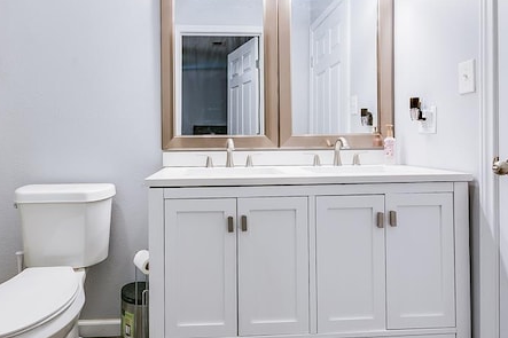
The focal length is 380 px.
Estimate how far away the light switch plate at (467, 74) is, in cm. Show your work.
Endpoints: (466, 60), (467, 93)
Real span ~ 12.4 cm
Apparent span = sqrt((467 - 466)**2 + (93 - 60)**2) = 33 px
Distance = focal length * real span / apparent span = 380 * 12.4 / 33 = 142.8 cm
